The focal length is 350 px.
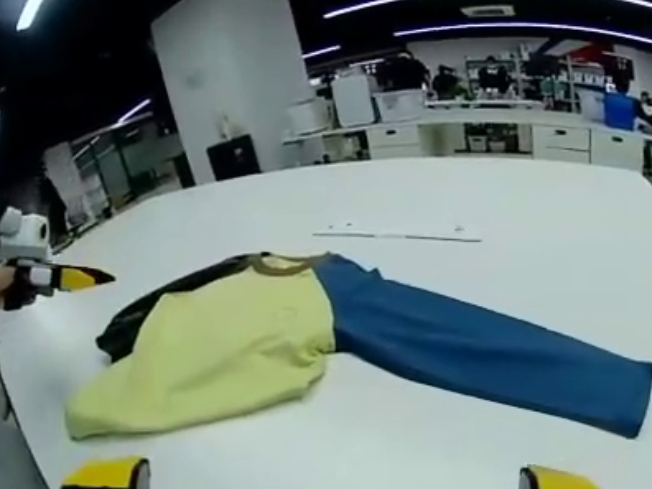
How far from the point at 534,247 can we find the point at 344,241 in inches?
11.64

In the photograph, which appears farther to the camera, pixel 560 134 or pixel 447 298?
pixel 560 134

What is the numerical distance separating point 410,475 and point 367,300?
0.647 feet

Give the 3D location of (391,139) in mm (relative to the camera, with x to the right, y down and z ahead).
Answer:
(436, -730, 2285)

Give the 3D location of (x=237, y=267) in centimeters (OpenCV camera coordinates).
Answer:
(-13.4, 3.3, 52.0)

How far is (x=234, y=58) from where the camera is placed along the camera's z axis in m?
2.654

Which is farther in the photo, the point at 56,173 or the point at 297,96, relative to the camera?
the point at 56,173

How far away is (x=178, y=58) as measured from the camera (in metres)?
2.849

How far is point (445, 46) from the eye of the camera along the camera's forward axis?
5.156m

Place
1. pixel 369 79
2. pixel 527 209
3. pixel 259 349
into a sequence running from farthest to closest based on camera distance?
pixel 369 79 > pixel 527 209 > pixel 259 349

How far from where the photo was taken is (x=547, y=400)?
196 mm

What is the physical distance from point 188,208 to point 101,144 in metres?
4.742

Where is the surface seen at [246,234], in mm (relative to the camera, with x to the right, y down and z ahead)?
(-166, -23, 718)

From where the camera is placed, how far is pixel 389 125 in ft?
7.387

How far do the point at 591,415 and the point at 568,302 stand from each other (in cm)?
14.7

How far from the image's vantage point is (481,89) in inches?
193.77

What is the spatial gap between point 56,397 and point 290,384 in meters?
0.366

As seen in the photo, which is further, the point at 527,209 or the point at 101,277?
the point at 527,209

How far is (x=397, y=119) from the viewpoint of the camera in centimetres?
229.5

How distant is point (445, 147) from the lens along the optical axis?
2741 millimetres

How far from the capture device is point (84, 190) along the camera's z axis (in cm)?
476.3

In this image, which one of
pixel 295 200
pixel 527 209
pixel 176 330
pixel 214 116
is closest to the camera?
pixel 176 330

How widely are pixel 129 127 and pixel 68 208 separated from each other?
162.7 centimetres
